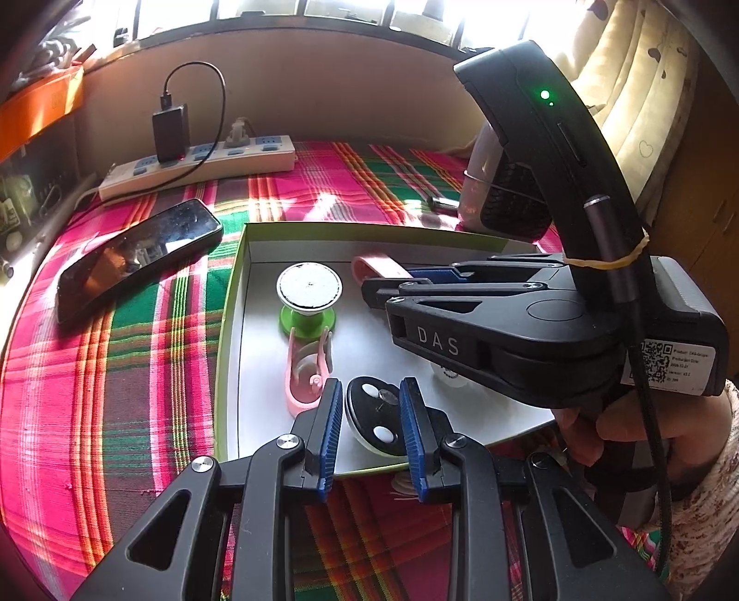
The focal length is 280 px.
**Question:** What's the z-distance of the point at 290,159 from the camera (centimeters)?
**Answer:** Roughly 28.6 cm from the viewpoint.

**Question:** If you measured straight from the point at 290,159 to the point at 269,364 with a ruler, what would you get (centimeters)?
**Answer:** It's about 25.2 cm.

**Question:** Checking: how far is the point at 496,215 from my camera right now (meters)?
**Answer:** It's 0.249 m away.

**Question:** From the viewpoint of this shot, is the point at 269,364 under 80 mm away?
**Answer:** No.

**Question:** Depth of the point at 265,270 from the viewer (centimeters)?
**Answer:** Close to 18.5 cm.

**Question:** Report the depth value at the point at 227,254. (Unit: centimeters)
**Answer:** 19.3 cm, roughly.

